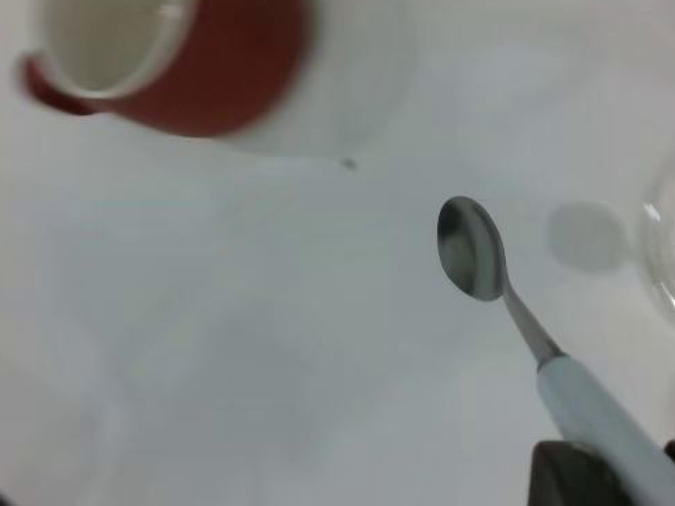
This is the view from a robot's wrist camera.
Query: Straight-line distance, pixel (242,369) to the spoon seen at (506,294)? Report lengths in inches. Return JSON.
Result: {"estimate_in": 5.1}
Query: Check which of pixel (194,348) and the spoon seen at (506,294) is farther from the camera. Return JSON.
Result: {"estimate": "pixel (194,348)"}
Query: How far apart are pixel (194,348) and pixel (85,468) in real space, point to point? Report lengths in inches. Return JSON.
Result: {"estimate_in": 3.8}
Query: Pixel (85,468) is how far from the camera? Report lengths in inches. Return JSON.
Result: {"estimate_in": 16.9}
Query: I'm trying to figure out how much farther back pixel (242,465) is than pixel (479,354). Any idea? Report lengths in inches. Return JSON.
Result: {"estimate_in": 2.0}
